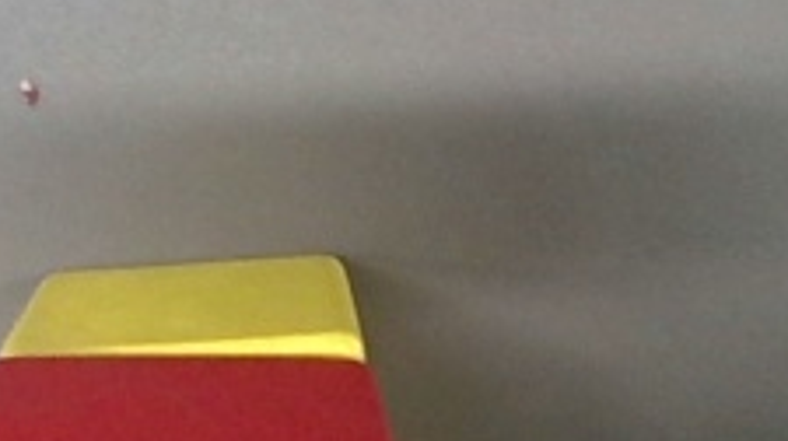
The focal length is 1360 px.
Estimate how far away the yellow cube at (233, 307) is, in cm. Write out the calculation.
Real size ≈ 4.8 cm
Edges: (26, 306), (355, 309)
Size in pixels = √((355 − 26)² + (309 − 306)²) = 329 px
Depth = focal length × real size ÷ size in pixels = 1360 × 4.8 ÷ 329 = 19.8 cm
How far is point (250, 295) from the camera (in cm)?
20.2
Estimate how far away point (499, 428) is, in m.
0.225
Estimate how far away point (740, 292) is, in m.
0.221
